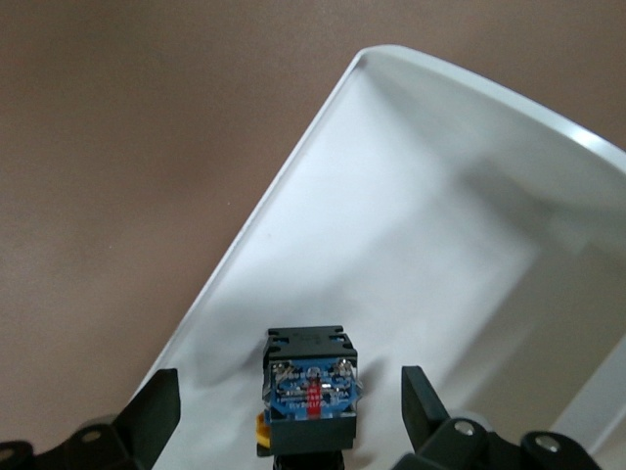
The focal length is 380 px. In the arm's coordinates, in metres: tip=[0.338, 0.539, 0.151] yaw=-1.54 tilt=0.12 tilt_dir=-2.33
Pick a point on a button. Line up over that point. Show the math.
Button: at (311, 393)
Spot straight below the gripper: (290, 374)
Error right in the picture ≈ 0.008 m
Error up in the picture ≈ 0.005 m, after correcting for the viewing angle (in raw pixels, the point is below the landing spot)
Picture right, in the arm's axes = (cos(yaw), sin(yaw)) = (cos(-1.54), sin(-1.54)) = (0.031, -1.000)
Picture up, in the arm's axes = (-sin(yaw), cos(yaw)) = (1.000, 0.031)
Move = error right · picture right + error up · picture up = 0.008 · (0.031, -1.000) + 0.005 · (1.000, 0.031) = (0.005, -0.008) m
New position = tip + move = (0.338, 0.539) + (0.005, -0.008) = (0.343, 0.531) m
Length of the move = √(0.005² + (-0.008)²) = 0.009 m
Lined up to begin with (within 0.02 m)? 0.009 < 0.02, so yes
